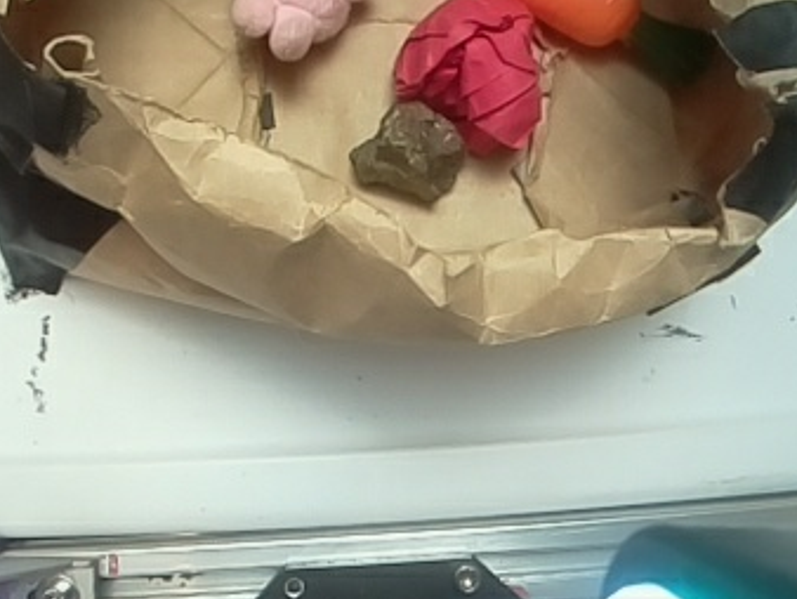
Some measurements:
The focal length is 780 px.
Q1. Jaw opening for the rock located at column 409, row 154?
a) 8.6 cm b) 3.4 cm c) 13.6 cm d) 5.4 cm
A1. b)

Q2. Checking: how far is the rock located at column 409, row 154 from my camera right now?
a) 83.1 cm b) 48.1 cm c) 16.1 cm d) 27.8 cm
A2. d)

